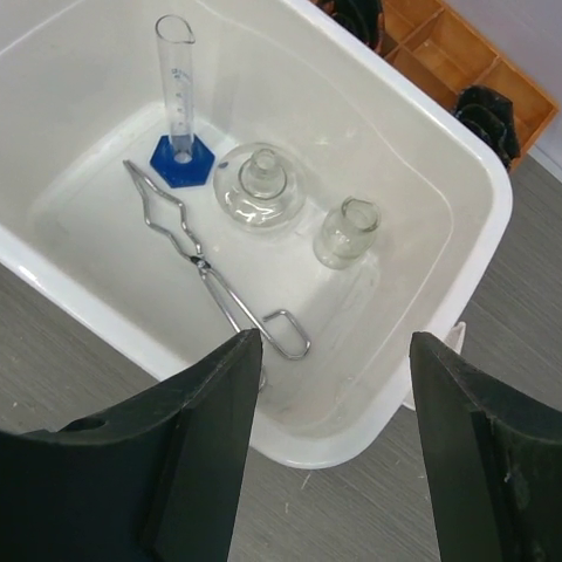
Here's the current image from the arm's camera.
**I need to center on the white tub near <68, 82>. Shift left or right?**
left

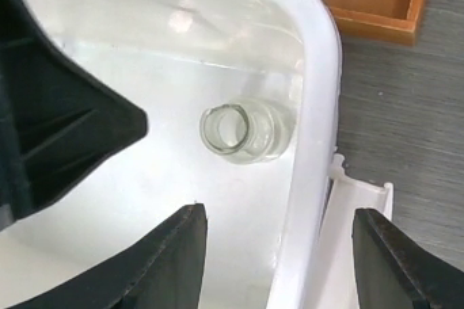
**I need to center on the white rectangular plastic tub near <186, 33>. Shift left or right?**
left

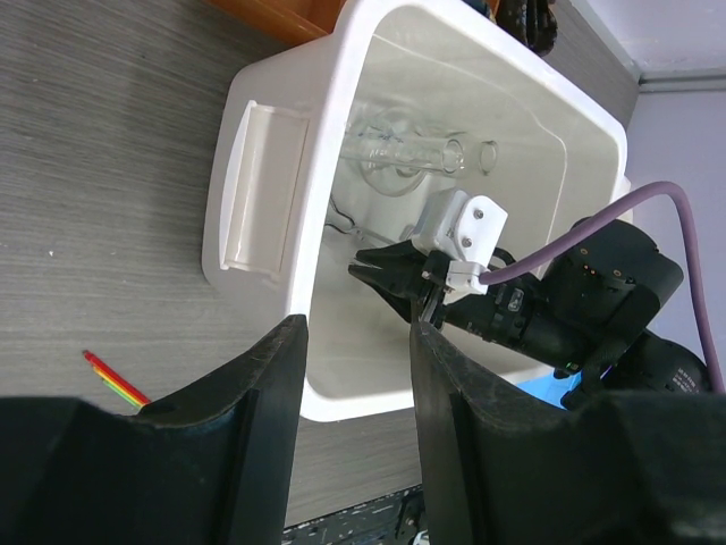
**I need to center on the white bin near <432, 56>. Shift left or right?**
right

